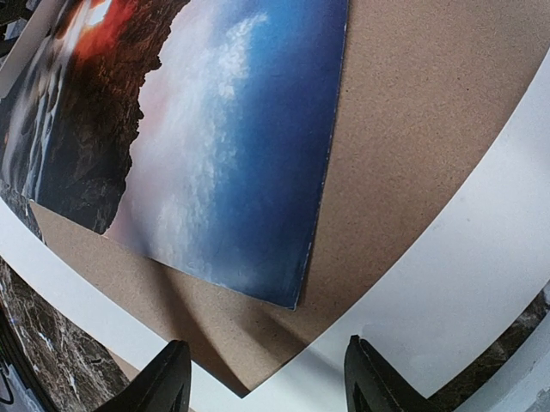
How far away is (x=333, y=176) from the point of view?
99 mm

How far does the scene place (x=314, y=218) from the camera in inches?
4.01

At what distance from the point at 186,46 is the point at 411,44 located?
0.101 metres

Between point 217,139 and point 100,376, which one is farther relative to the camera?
point 100,376

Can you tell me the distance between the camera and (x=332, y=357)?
99 mm

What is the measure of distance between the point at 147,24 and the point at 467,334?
21.1 centimetres

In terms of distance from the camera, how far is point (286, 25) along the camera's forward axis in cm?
10.5

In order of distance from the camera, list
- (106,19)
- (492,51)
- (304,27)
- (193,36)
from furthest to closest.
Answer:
(106,19) → (193,36) → (304,27) → (492,51)

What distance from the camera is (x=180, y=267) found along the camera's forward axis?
0.407 ft

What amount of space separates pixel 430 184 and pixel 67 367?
27.5 centimetres

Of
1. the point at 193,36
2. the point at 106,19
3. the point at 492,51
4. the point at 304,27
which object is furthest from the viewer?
the point at 106,19

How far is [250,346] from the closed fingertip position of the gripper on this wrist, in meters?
0.020

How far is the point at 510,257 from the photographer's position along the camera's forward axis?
2.95 inches

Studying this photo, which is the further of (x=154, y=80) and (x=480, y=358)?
(x=154, y=80)

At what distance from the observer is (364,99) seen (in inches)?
3.73

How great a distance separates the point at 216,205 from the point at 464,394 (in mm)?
125

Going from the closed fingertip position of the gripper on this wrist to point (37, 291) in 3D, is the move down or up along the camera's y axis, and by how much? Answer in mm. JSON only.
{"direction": "down", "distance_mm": 20}

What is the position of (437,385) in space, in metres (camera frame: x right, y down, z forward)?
(0.064, 0.067, 0.083)

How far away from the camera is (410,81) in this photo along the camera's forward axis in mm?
88

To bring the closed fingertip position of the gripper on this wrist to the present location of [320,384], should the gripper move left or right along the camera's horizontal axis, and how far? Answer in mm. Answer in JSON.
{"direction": "right", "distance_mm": 21}

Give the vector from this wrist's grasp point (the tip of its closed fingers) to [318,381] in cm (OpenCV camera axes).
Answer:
(2.0, 1.7, 0.7)

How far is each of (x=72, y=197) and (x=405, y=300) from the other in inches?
7.40

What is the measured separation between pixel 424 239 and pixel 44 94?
10.95 inches

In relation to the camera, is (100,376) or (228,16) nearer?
(228,16)

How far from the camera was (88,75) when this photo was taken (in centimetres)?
15.8

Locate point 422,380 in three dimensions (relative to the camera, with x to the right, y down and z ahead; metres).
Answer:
(0.057, 0.064, 0.085)

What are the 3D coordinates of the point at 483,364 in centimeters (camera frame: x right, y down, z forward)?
(7.9, 5.8, 7.6)
